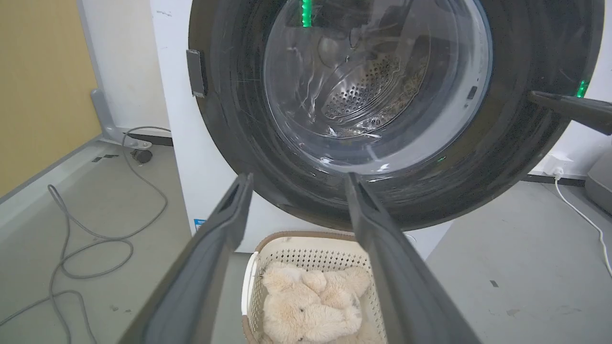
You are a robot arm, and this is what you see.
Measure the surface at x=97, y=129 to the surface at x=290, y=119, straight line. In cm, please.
88.6 cm
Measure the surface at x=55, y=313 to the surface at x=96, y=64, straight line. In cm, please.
81.7 cm
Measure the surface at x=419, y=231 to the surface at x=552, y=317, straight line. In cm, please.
45.6 cm
